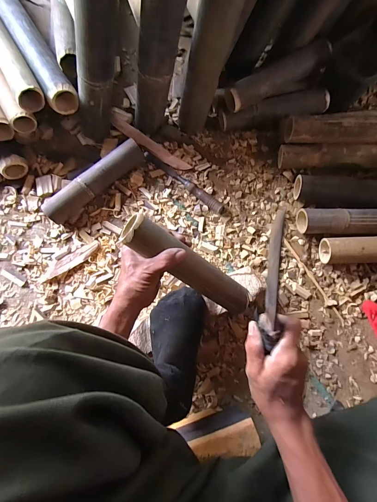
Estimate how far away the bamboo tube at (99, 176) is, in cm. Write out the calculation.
Edge pixels: (46, 217), (138, 146)
Real span ≈ 28.0 cm
Apparent span = √((138 − 46)² + (217 − 146)²) = 116 px
Focal length ≈ 260 px
Depth = focal length × real span ÷ apparent span = 260 × 28.0 ÷ 116 = 62.8 cm
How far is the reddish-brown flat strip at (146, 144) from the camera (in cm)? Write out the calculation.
Edge pixels: (111, 112), (188, 170)
Real span ≈ 24.6 cm
Apparent span = √((188 − 111)² + (170 − 112)²) = 96 px
Depth = focal length × real span ÷ apparent span = 260 × 24.6 ÷ 96 = 66.6 cm
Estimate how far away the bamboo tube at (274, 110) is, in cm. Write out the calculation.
Edge pixels: (219, 122), (329, 98)
Real span ≈ 27.8 cm
Apparent span = √((329 − 219)² + (122 − 98)²) = 113 px
Depth = focal length × real span ÷ apparent span = 260 × 27.8 ÷ 113 = 64.0 cm
